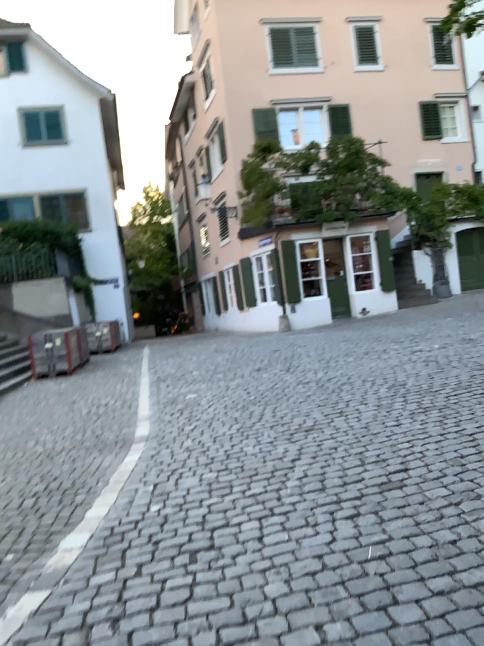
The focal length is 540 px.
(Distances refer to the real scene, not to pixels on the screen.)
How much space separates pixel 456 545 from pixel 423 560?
0.73 ft

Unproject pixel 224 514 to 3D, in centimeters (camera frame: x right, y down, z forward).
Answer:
(-10, 122, 332)

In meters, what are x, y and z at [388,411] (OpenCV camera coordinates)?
(1.34, 0.87, 4.95)

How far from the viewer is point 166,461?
4.50 metres

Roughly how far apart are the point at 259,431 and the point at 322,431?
1.98ft

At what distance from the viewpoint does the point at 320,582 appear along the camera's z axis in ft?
8.00

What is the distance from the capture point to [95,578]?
2.77m

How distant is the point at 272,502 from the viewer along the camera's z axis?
341 centimetres

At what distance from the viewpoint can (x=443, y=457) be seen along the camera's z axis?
147 inches

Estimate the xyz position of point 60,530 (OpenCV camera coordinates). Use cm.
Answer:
(-115, 137, 346)

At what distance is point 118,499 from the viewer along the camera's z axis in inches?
151

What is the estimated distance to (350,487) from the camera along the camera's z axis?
3473 millimetres

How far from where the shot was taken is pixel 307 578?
8.18 ft

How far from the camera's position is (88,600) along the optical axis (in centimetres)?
255
